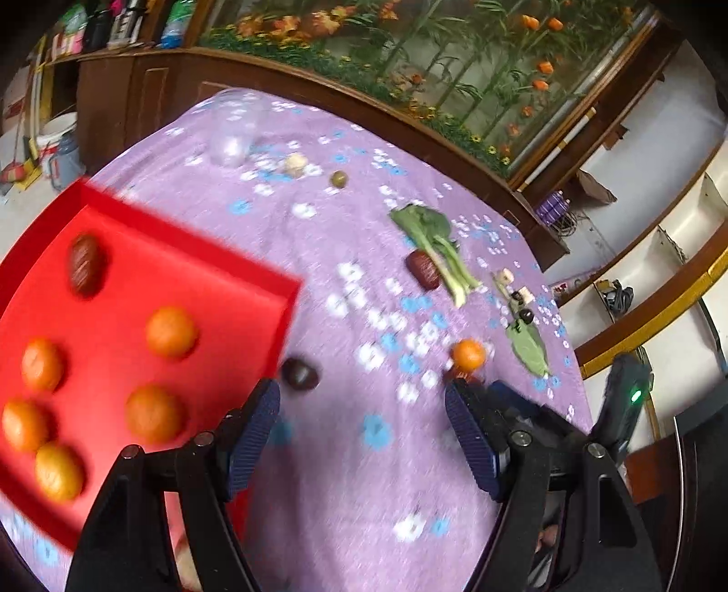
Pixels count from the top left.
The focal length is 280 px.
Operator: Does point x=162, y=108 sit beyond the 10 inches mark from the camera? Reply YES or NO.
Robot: YES
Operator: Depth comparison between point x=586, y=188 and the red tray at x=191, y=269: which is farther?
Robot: point x=586, y=188
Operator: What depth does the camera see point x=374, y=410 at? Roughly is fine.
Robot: about 8 inches
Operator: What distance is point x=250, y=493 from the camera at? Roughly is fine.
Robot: about 5 inches
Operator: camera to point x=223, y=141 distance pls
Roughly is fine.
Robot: about 10 inches
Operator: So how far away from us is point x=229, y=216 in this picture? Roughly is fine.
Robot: about 10 inches
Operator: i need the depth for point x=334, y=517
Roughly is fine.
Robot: about 6 inches
